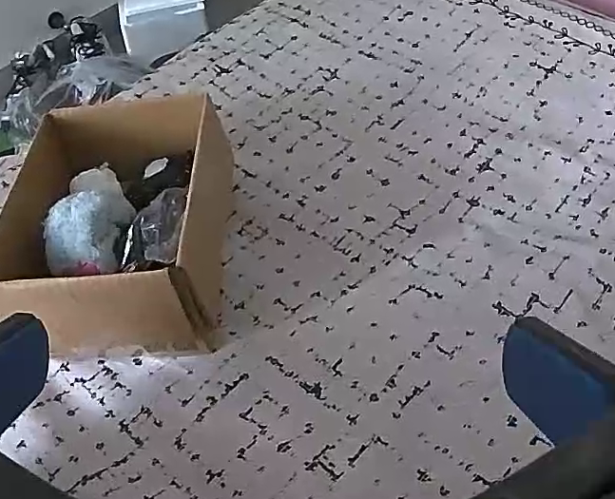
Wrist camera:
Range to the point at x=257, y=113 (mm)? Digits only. 682
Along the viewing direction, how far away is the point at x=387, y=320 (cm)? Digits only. 49.3
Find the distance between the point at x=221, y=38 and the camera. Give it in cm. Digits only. 76.6
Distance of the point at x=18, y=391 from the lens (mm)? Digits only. 120
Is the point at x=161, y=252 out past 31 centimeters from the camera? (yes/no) yes
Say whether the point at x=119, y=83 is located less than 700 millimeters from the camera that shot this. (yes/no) no
